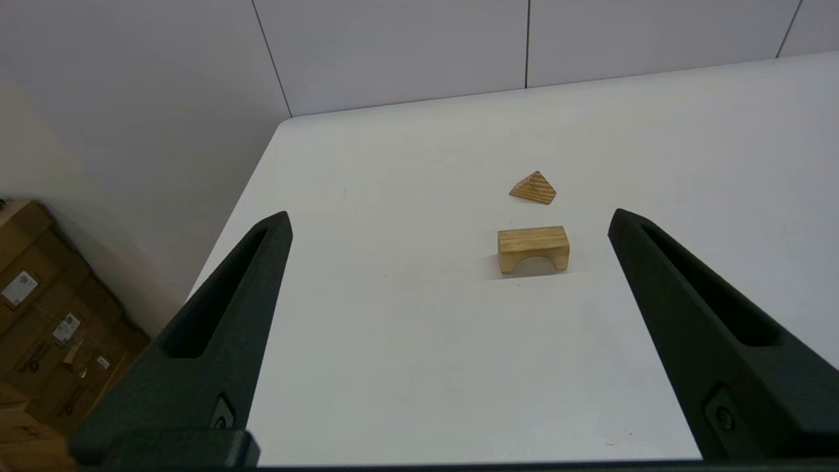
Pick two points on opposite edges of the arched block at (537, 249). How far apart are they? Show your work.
Physical size ≈ 6.3 cm
Edge pixels: (498, 252), (570, 247)
Size in pixels = √((570 − 498)² + (252 − 247)²) = 72 px
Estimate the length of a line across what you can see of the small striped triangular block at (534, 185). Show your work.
Physical size ≈ 4.1 cm
Edge pixels: (519, 181), (555, 191)
Size in pixels = √((555 − 519)² + (191 − 181)²) = 37 px
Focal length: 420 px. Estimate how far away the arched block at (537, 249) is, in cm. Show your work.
Depth = focal length × physical size ÷ size in pixels = 420 × 6.3 ÷ 72 = 36.8 cm
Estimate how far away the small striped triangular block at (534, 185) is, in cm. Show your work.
Depth = focal length × physical size ÷ size in pixels = 420 × 4.1 ÷ 37 = 46.5 cm
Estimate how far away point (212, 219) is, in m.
0.884
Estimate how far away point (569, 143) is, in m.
0.560
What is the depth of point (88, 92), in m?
0.698
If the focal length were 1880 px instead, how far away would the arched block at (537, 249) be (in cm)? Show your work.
Depth = focal length × physical size ÷ size in pixels = 1880 × 6.3 ÷ 72 = 164.5 cm
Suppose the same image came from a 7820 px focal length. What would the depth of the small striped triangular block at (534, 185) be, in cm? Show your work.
Depth = focal length × physical size ÷ size in pixels = 7820 × 4.1 ÷ 37 = 866.5 cm
